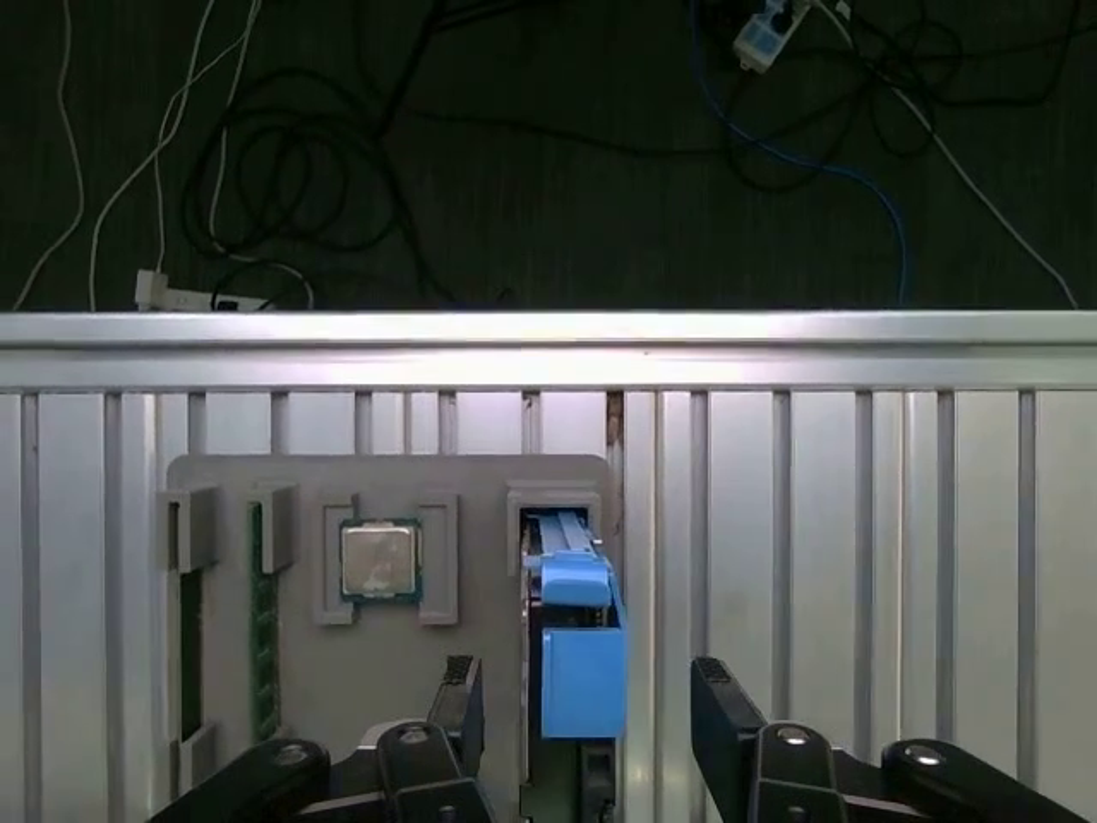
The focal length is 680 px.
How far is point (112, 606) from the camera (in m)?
0.321
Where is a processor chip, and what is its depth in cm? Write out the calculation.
Position in the image: (379, 549)
Edge pixels: (341, 560), (419, 560)
Apparent span = 419 − 341 = 78 px
Physical span ≈ 3.5 cm
Depth = focal length × physical span / apparent span = 680 × 3.5 / 78 = 30.5 cm
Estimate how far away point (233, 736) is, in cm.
31.2
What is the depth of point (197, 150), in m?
1.155
